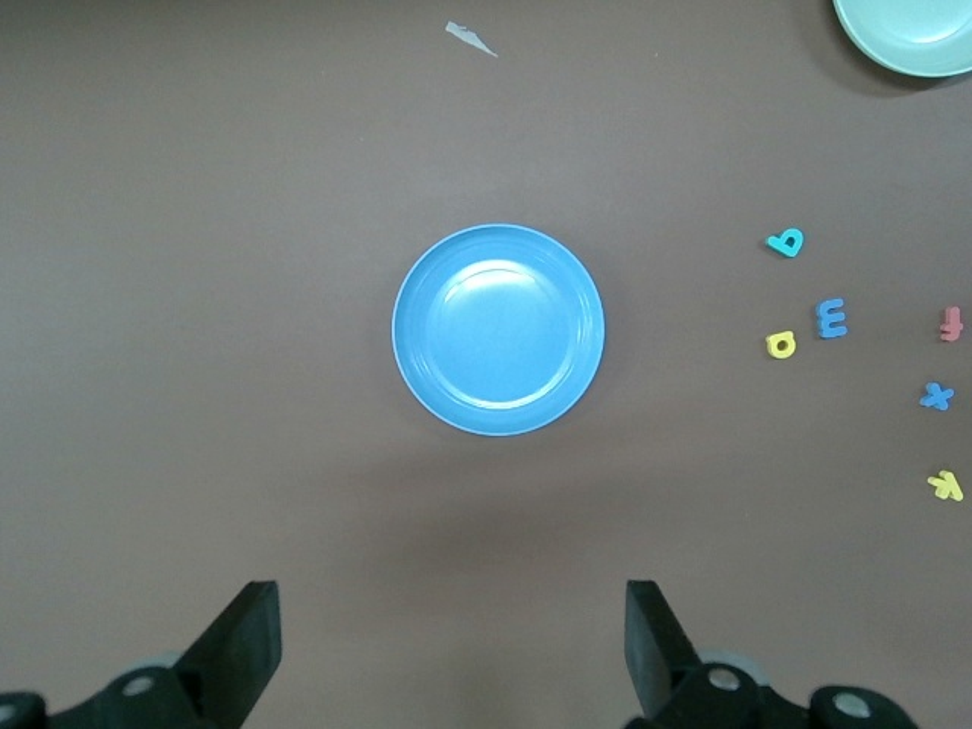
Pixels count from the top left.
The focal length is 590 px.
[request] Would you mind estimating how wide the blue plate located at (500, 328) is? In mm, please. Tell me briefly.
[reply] Width-wise, the blue plate located at (500, 328) comes in at 197 mm.
